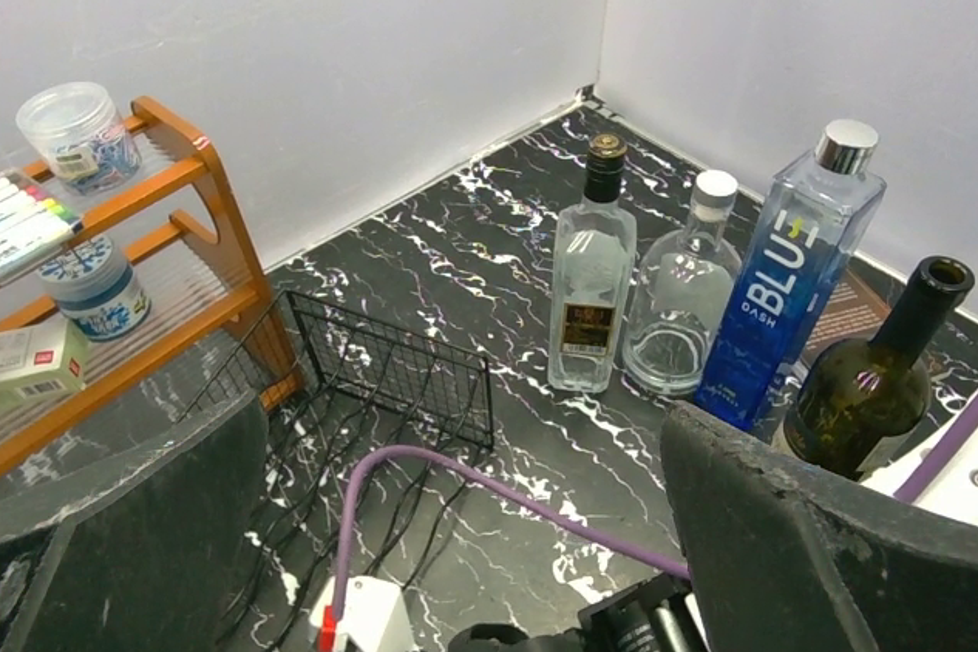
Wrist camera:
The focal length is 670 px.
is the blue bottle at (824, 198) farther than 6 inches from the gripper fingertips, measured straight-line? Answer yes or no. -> yes
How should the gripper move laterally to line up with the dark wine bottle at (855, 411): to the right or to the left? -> right
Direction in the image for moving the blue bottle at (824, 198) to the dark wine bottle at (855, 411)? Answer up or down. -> down
